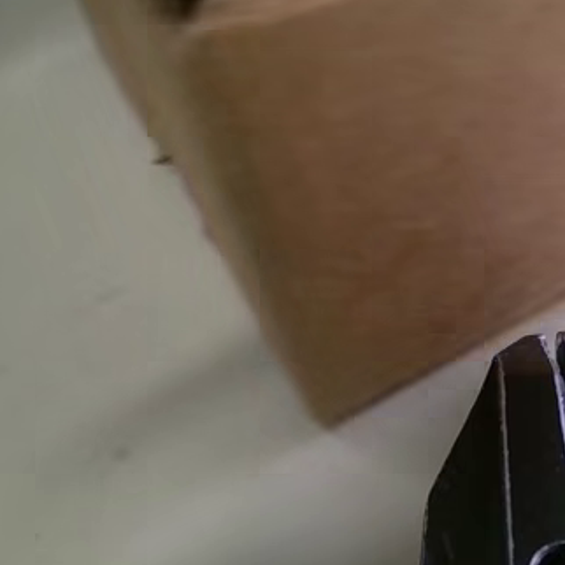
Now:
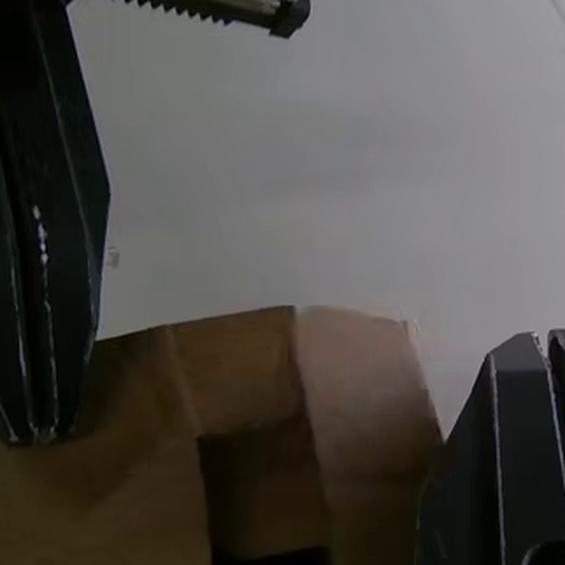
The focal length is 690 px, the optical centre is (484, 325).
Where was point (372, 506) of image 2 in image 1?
moved
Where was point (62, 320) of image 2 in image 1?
moved
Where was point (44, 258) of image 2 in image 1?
out of view
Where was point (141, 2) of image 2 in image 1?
out of view
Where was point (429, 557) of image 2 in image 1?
on the gripper
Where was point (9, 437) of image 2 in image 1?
out of view
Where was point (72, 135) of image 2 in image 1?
out of view
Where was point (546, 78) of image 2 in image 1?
out of view
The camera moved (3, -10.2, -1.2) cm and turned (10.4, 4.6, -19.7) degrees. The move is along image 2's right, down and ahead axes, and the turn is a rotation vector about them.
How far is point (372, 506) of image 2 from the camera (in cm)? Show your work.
Same point in image 1: it moved, so can't triangulate
Depth by eye ≈ 10.1 cm
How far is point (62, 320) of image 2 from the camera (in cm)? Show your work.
Same point in image 1: it moved, so can't triangulate
Depth by eye ≈ 10.2 cm
